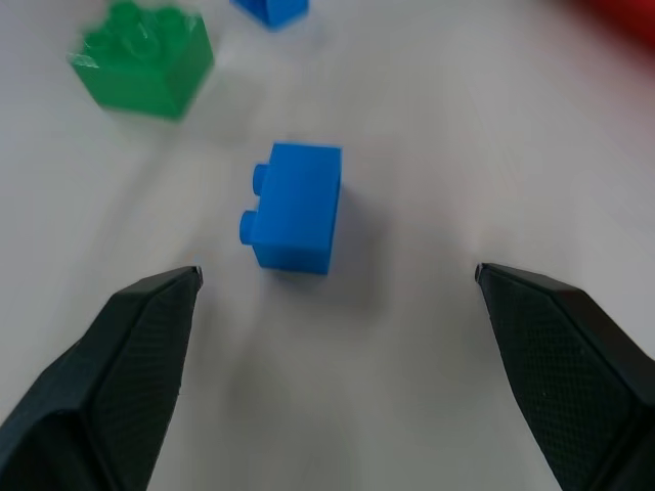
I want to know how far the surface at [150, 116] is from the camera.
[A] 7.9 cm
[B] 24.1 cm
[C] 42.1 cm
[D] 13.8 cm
D
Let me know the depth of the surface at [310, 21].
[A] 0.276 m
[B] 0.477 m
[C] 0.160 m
C
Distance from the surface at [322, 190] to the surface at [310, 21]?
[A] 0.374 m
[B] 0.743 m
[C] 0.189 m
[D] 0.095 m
D
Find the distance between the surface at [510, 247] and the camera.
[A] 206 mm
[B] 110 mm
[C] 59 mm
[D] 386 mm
B
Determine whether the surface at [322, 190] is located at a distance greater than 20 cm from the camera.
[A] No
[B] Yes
A
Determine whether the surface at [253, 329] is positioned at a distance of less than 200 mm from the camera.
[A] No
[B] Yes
B
